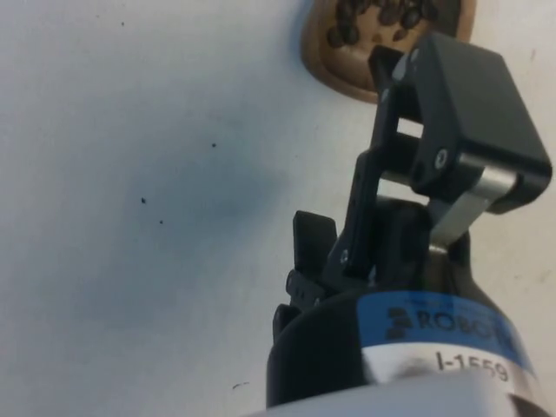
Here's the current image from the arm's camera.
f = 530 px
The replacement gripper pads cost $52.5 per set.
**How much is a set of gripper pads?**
A set of gripper pads costs $52.5.

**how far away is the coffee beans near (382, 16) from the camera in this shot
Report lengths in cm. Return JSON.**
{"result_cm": 23.8}

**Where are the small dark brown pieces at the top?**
They are in a brown container on the white surface.

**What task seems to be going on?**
A robot gripper seems to be working with small dark bean-like pieces around a brown container.

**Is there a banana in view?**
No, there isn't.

